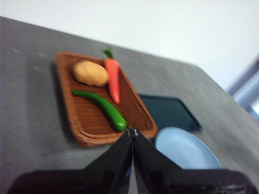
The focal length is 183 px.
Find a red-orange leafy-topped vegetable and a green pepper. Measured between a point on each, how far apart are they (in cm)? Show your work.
Red-orange leafy-topped vegetable: pixel (112, 79), depth ≈ 51.6 cm
Green pepper: pixel (103, 107), depth ≈ 43.8 cm
Offset across the image ≈ 7.7 cm
Depth offset = 51.6 - 43.8 = 7.8 cm
Straight-line distance = sqrt(offset across the image^2 + depth offset^2) = sqrt(7.7^2 + 7.8^2) = 11.0 cm
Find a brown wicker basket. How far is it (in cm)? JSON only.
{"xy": [87, 115], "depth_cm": 42.3}
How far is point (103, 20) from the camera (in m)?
0.755
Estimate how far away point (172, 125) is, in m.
0.565
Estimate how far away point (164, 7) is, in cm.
82.9
